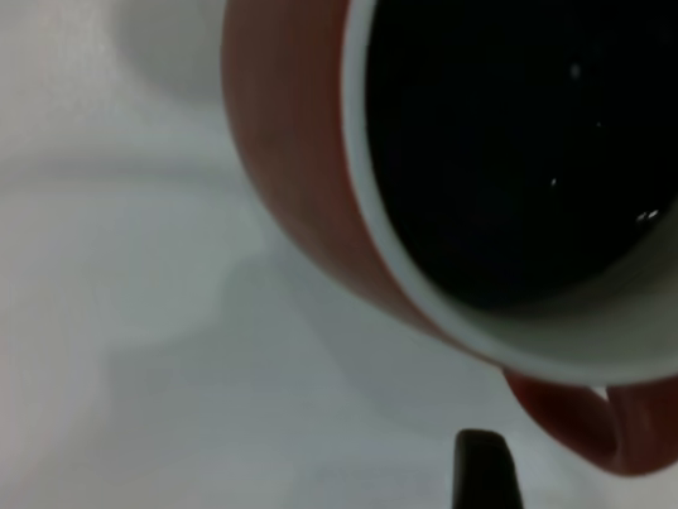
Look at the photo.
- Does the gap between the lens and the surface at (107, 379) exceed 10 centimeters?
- Yes
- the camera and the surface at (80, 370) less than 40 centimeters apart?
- Yes
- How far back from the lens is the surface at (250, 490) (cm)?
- ~21.3 centimeters
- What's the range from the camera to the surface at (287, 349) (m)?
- ~0.206 meters
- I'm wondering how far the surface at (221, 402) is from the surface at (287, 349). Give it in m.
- ~0.022 meters
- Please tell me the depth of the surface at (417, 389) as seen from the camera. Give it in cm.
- ~21.9 centimeters
